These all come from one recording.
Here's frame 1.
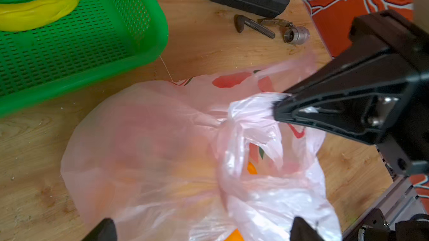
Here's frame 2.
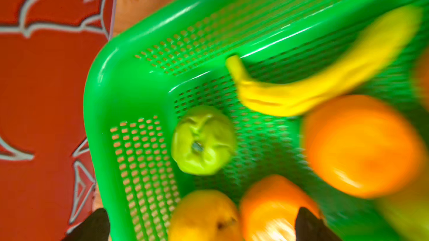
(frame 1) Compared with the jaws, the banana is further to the left in the image.
